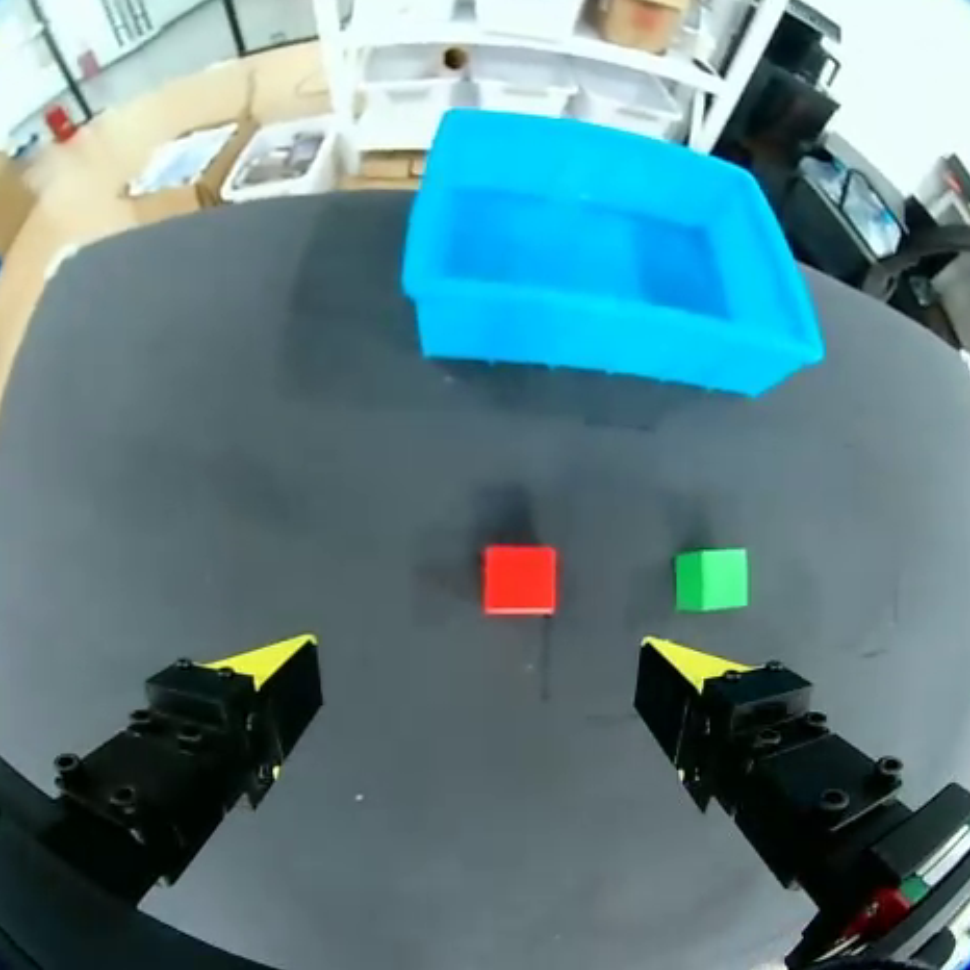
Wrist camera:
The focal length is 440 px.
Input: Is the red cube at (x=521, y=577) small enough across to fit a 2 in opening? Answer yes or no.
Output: Yes
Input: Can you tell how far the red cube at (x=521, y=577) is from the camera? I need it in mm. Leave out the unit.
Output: 188
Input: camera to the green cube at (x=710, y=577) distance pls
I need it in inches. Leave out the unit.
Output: 7.6
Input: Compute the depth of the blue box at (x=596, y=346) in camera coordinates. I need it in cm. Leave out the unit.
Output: 21.6
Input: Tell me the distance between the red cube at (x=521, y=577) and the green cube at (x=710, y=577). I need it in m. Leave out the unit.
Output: 0.097
